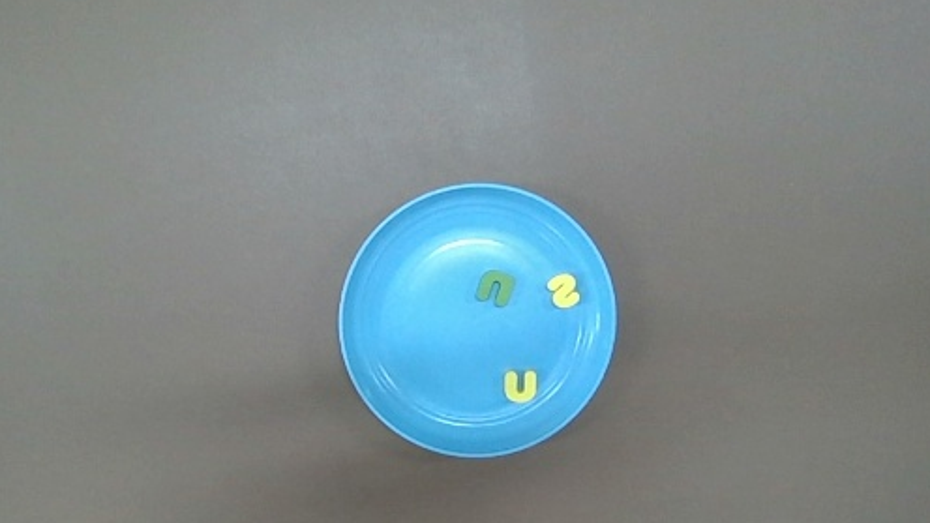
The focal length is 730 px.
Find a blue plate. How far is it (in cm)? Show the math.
Location: (477, 298)
Edges: (340, 320), (615, 320)
Apparent size = 615 - 340 = 275 px
Real size ≈ 19.7 cm
Distance = focal length * real size / apparent size = 730 * 19.7 / 275 = 52.3 cm
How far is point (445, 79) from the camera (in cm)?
50.8
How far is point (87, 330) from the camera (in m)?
0.538
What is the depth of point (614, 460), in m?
0.564
